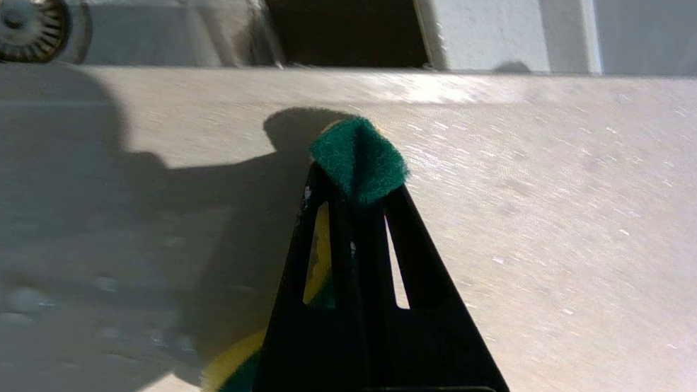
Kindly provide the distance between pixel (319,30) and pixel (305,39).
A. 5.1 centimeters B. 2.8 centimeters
B
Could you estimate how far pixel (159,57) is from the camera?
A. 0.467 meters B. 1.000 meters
A
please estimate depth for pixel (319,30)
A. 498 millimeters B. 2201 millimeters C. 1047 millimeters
A
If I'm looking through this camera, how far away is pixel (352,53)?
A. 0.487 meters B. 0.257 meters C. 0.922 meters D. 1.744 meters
A
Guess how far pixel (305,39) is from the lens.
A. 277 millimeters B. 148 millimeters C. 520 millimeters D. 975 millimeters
C
